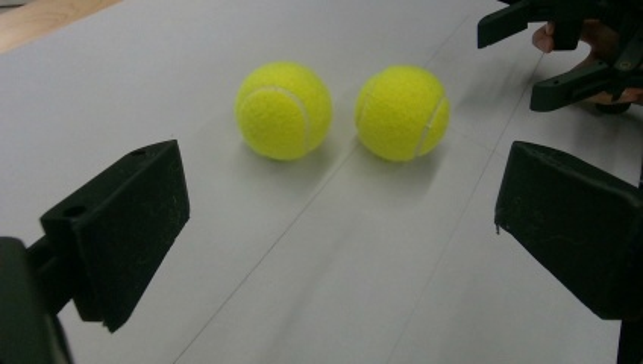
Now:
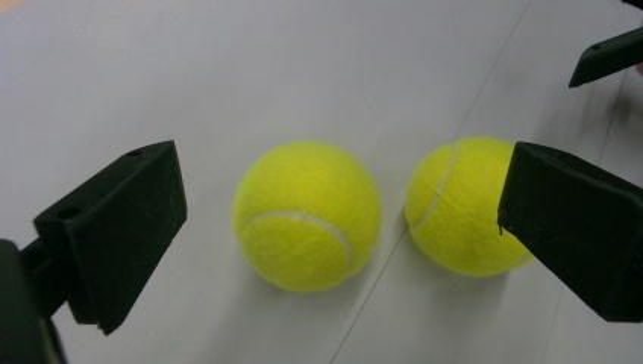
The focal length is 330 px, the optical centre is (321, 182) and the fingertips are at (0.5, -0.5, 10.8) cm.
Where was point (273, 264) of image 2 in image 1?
[257, 122]
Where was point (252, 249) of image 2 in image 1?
[245, 115]
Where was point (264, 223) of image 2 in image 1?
[254, 95]
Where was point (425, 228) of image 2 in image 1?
[363, 121]
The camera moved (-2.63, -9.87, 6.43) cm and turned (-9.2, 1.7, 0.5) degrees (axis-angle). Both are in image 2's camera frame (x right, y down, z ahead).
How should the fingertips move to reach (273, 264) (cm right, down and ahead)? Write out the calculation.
In image 1: (257, 122)
Lens distortion: small
Corrected for the turn = (257, 122) rotated by (9.2, -1.7, -0.5) degrees = (243, 65)
Disparity in y = 65 - 264 = -199 px
Pixels from centre = 65 - 182 = -117 px
Depth = (focal length * move down - pixels from centre * move ahead) / disparity = (330 * (-9.87) - (-117) * 6.43) / (-199) = (-3257.1 - (-752.31)) / (-199) = -2504.79 / (-199) = 12.6 cm
Right of the camera = (x - centre x) * depth / focal length = (273 - 321) * 12.6 / 330 = -1.8 cm
Down from the camera = (y - centre y) * depth / focal length = (264 - 182) * 12.6 / 330 = 3.1 cm
From the fingertips = (right, down, depth) - fingertips = (-1.8, 3.1, 12.6) - (0.5, -0.5, 10.8) = (-2.3, 3.6, 1.8) cm
Would closing now pinch that exact spot? no
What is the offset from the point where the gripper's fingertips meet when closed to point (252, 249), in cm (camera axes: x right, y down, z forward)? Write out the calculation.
In image 1: (245, 115)
Lens distortion: small
Corrected for the turn = (245, 115) rotated by (9.2, -1.7, -0.5) degrees = (230, 57)
Disparity in y = 57 - 249 = -192 px
Pixels from centre = 57 - 182 = -125 px
Depth = (focal length * move down - pixels from centre * move ahead) / disparity = (330 * (-9.87) - (-125) * 6.43) / (-192) = (-3257.1 - (-803.75)) / (-192) = -2453.35 / (-192) = 12.8 cm
Right of the camera = (x - centre x) * depth / focal length = (252 - 321) * 12.8 / 330 = -2.7 cm
Down from the camera = (y - centre y) * depth / focal length = (249 - 182) * 12.8 / 330 = 2.6 cm
From the fingertips = (right, down, depth) - fingertips = (-2.7, 2.6, 12.8) - (0.5, -0.5, 10.8) = (-3.2, 3.1, 2.0) cm
Would closing now pinch that exact spot? no
